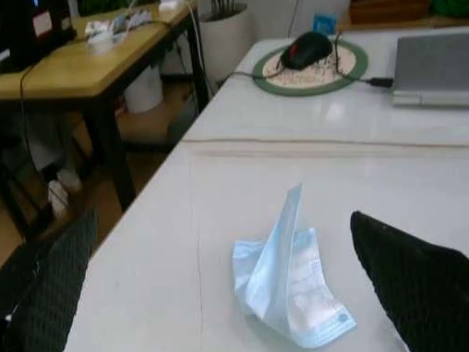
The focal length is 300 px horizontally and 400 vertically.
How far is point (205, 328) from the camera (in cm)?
27.9
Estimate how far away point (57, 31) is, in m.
1.337
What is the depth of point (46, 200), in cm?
181.1
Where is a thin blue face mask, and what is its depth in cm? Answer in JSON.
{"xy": [280, 284], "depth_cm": 25.2}
